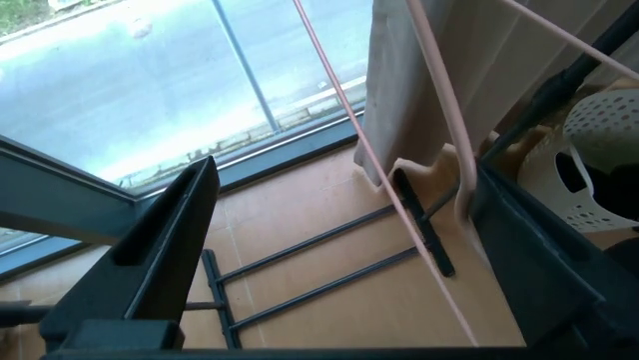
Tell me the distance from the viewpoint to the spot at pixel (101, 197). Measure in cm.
105.8 cm
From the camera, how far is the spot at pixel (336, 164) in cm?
124.6 cm
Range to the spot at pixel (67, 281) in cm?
116.8 cm
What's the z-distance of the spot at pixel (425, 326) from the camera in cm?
101.9 cm
